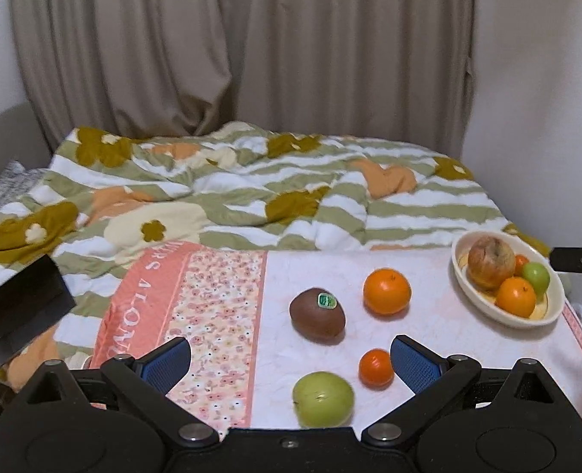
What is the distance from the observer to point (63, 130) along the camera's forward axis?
4.182 ft

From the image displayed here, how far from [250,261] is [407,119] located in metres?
1.382

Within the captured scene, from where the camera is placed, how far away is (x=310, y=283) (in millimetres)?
411

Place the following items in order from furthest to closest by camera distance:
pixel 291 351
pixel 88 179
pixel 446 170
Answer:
pixel 446 170
pixel 88 179
pixel 291 351

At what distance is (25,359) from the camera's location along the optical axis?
49.4 cm

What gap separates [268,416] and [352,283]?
8.16 inches

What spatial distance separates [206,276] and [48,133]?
1.536 metres

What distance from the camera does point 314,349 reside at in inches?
13.04

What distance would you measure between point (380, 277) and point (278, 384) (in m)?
0.168

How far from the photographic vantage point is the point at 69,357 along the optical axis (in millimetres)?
520

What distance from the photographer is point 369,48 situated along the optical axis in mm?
1244

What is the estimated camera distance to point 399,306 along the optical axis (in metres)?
0.353

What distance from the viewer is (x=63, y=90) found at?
45.81 inches

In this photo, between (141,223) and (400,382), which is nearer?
(400,382)

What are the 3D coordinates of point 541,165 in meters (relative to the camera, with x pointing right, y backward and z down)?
(0.861, -0.837, -0.271)

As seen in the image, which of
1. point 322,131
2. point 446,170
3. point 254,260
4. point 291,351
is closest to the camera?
point 291,351

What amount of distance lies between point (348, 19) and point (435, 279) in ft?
4.109

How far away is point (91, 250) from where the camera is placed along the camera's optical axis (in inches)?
28.61

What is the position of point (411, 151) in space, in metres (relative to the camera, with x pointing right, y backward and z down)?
(0.509, -1.267, -0.371)

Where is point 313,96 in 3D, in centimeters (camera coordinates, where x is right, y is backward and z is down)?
(10.5, -140.2, -66.0)

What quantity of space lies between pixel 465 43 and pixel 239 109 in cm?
111.2

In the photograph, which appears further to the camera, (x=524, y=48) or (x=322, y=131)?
(x=322, y=131)

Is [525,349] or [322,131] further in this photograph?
[322,131]
